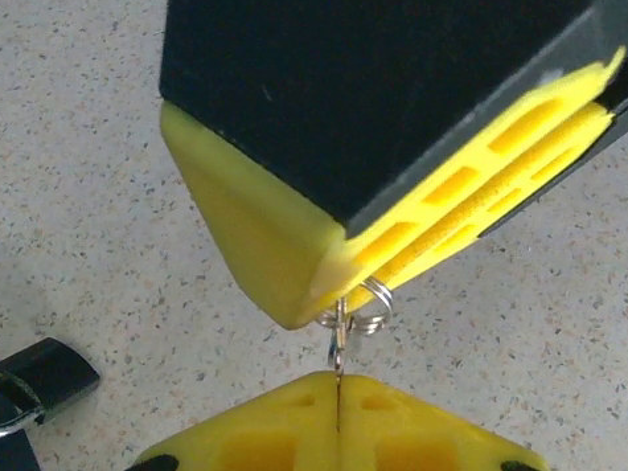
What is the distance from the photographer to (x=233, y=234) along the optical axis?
0.240 feet

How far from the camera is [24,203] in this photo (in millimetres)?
272

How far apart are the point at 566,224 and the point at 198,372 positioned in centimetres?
17.6

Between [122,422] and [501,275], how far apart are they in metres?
0.17

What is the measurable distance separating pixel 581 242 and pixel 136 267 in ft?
0.67

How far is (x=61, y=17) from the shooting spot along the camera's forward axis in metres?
0.32

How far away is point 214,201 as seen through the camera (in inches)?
2.77

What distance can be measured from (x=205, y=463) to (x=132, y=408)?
0.18 metres

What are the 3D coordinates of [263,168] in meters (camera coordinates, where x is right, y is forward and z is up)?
(-0.006, 0.061, 0.008)

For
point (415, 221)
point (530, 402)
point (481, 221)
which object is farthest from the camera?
point (530, 402)

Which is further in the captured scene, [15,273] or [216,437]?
[15,273]

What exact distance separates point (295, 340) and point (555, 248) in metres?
0.12

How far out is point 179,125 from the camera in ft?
0.23

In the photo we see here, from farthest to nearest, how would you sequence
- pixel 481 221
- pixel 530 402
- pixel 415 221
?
pixel 530 402, pixel 481 221, pixel 415 221

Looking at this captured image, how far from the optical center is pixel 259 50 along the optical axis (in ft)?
0.20

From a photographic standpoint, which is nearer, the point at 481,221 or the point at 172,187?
the point at 481,221

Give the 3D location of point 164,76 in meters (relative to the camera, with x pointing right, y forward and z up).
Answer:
(-0.020, 0.070, 0.022)

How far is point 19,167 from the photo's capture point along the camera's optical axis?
28.1cm

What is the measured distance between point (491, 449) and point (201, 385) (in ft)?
0.58

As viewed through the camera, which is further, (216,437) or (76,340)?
(76,340)

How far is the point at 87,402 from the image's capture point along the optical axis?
22.9 centimetres

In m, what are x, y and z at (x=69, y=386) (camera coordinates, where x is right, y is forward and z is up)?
(-0.100, 0.216, -0.062)

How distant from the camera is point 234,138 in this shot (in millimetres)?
64
